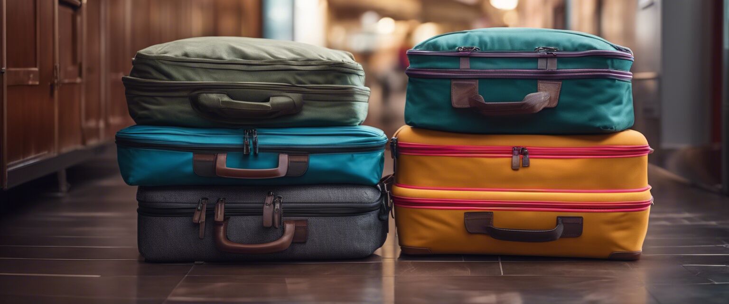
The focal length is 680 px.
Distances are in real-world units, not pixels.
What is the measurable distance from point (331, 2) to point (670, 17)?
2789mm

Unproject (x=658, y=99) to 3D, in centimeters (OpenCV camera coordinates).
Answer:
(183, -33, 424)

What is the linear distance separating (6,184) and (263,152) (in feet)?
4.03

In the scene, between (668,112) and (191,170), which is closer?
(191,170)

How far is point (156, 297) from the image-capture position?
5.28ft

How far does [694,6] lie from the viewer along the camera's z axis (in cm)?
380

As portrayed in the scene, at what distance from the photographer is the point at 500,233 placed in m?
1.90

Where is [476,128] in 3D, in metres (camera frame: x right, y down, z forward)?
(0.32, -0.07, 1.93)

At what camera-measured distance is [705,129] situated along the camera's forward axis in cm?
366

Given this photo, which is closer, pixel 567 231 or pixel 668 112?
pixel 567 231

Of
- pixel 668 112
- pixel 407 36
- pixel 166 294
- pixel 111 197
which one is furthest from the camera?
pixel 407 36

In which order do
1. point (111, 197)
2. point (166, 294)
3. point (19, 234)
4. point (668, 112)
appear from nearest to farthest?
point (166, 294) < point (19, 234) < point (111, 197) < point (668, 112)

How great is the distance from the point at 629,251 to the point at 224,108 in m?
1.20

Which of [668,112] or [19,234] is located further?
[668,112]

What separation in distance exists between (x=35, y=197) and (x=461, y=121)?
2301 millimetres

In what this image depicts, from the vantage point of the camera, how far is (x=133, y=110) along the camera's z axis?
6.26 ft

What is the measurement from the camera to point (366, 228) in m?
1.95

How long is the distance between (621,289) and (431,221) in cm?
54

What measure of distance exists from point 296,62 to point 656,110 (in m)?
3.15

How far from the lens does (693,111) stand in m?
3.85

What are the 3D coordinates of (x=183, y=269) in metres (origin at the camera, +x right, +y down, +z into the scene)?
(-0.50, 0.32, 1.87)

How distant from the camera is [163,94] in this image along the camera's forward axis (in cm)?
187

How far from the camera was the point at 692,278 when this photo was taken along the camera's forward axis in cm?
177
